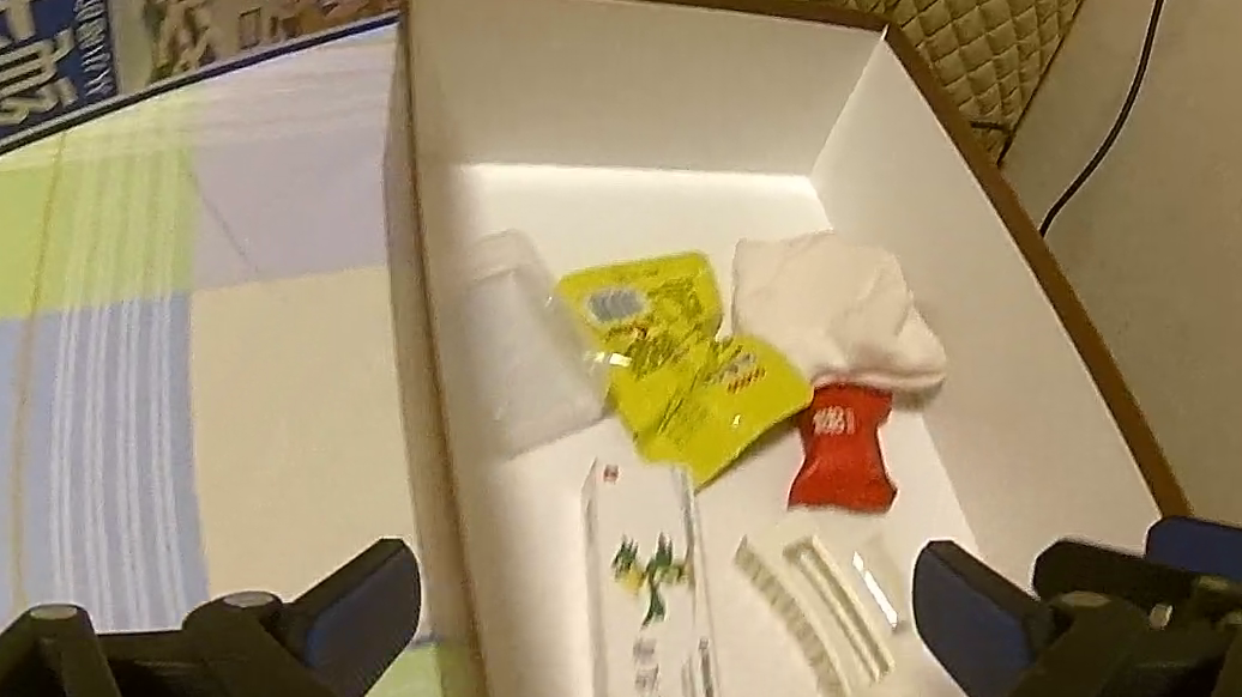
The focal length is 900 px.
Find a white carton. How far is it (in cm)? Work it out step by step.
Location: (662, 655)
Edges: (588, 630), (710, 621)
Span in the image = √((710 − 588)² + (630 − 621)²) = 122 px
Actual span ≈ 4.3 cm
Depth = focal length × actual span ÷ span in the image = 900 × 4.3 ÷ 122 = 31.7 cm
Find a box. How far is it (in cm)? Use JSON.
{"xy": [1028, 248], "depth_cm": 35.9}
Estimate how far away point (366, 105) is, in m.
0.458
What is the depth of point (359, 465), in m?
0.335
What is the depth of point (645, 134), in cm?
46.0
